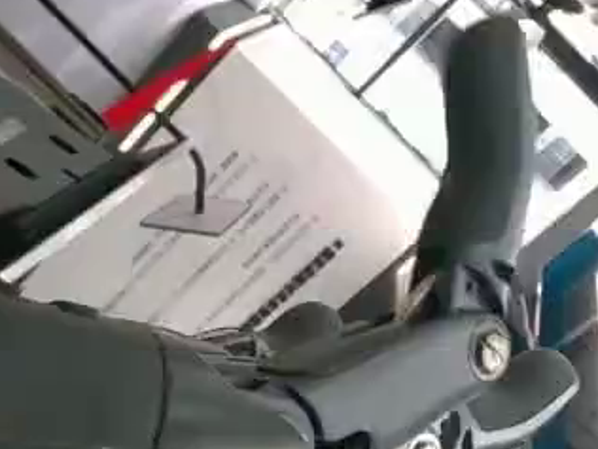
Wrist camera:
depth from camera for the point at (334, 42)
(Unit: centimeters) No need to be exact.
588 cm
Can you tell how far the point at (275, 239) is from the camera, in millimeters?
5532 mm
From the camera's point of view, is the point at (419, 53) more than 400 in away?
No
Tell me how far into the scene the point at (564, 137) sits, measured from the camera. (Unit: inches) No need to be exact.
216 in
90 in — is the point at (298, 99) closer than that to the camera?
No
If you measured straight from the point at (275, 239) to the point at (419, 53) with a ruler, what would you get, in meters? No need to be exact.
1.66 m
